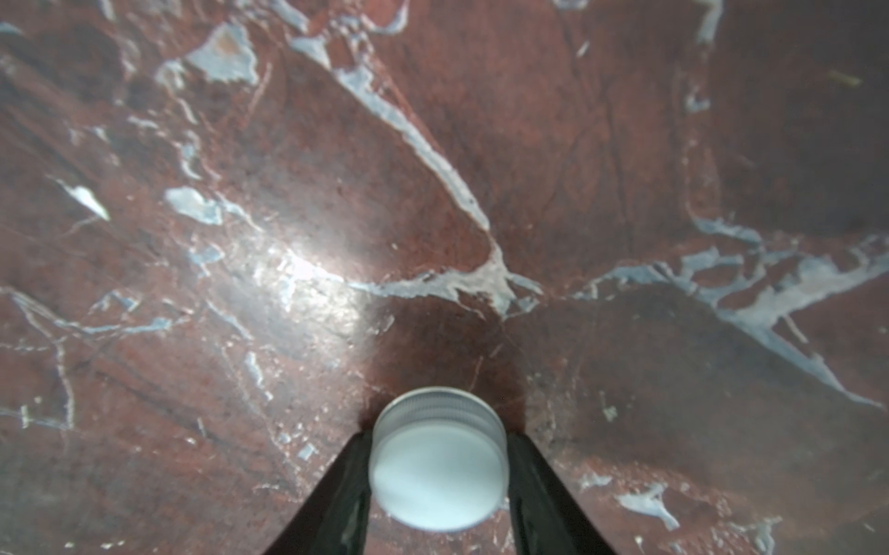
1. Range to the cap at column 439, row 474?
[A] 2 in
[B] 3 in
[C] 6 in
[B]
